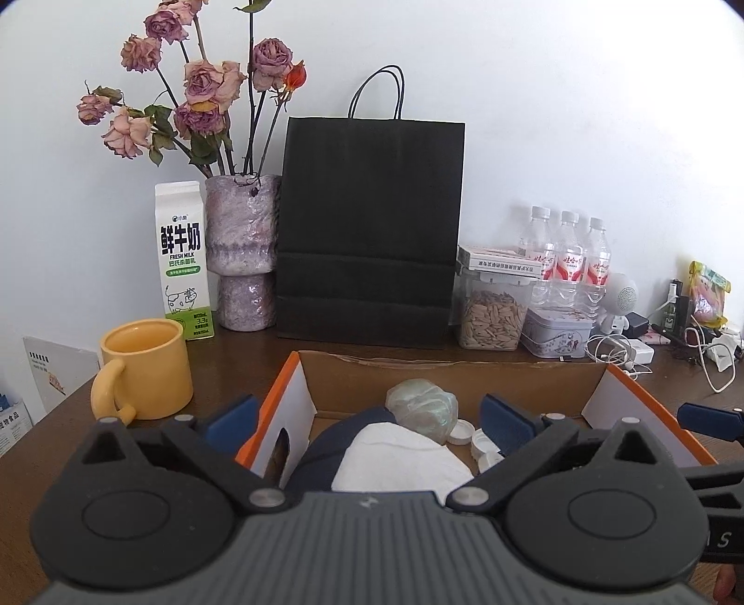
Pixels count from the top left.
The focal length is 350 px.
The milk carton and the pale green wrapped ball: which of them is farther from the lens? Use a full sentence.

Of the milk carton and the pale green wrapped ball, the one farther from the camera is the milk carton.

Across, is the black paper bag bigger than 5.1 inches?

yes

Estimate the camera's range to the black paper bag. [inches] Use a full sentence.

The distance between the lens and the black paper bag is 18.6 inches.

